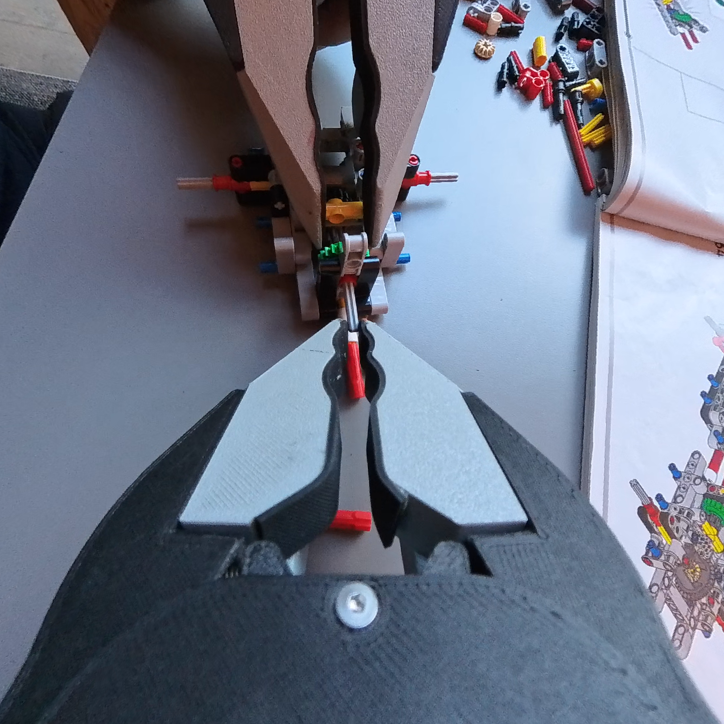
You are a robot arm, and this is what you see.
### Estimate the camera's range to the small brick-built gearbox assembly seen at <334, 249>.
5.5 in

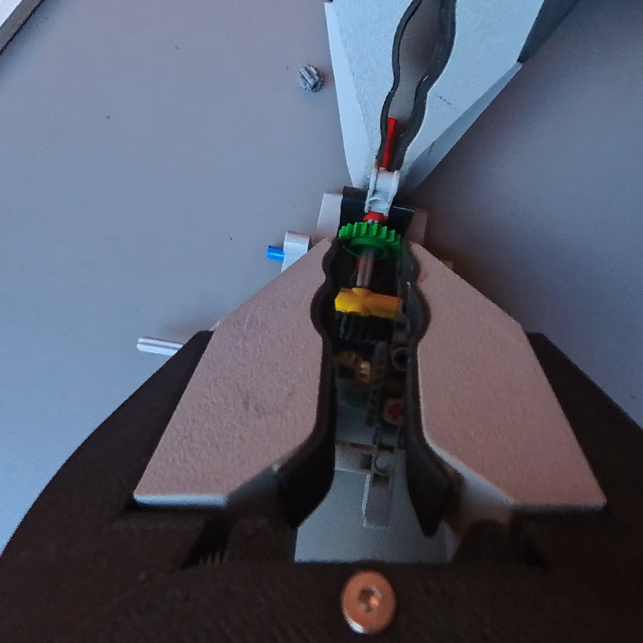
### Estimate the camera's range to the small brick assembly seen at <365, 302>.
5.7 in

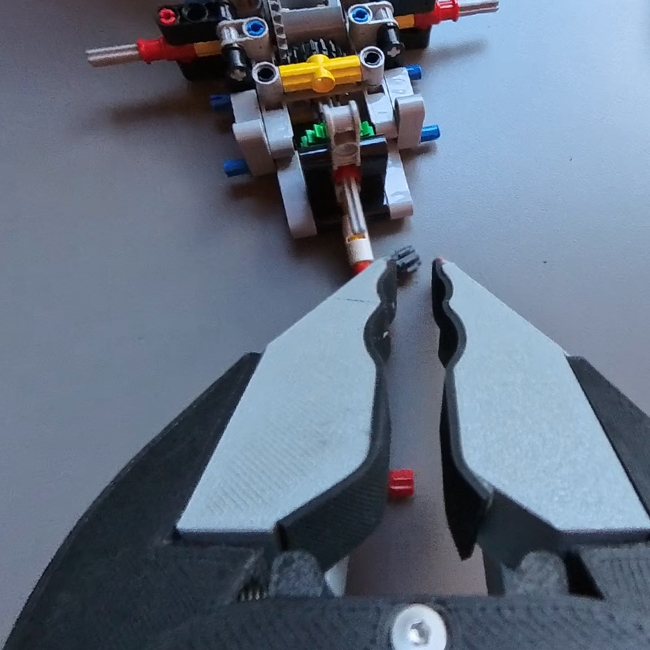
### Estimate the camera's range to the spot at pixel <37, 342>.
6.6 in

